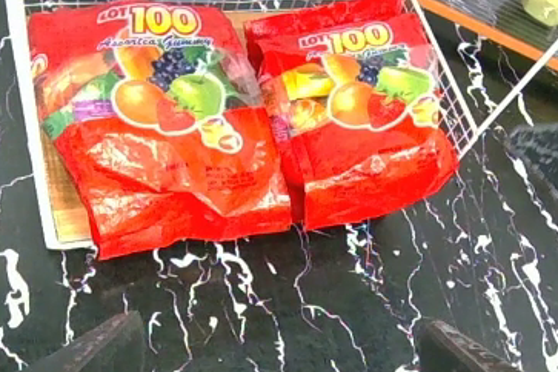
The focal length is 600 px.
1. Report fingertip-to-red bag at pixel (156, 120) range. A rough figure will do. Spell it out.
twenty-six centimetres
